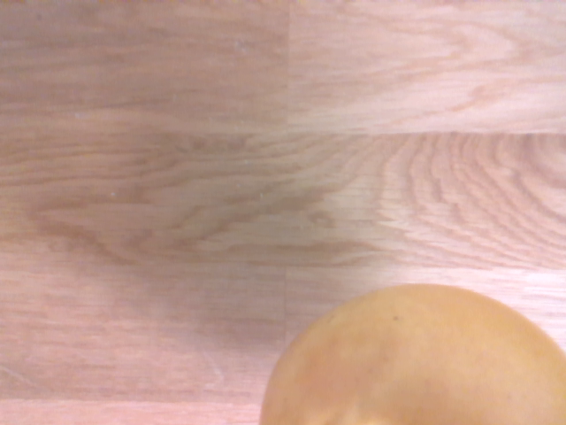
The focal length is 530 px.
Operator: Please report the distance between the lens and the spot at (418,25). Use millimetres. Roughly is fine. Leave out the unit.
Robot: 171
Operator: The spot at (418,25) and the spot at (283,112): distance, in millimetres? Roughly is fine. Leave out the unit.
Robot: 51
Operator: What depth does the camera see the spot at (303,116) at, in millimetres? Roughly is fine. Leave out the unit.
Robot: 180
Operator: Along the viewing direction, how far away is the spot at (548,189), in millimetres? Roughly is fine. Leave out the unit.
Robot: 178
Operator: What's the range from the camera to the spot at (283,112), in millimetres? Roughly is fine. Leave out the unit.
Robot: 180
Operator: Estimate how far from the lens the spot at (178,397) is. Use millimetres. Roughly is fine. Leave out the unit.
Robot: 201
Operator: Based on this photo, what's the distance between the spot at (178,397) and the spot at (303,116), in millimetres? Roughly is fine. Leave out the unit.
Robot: 113
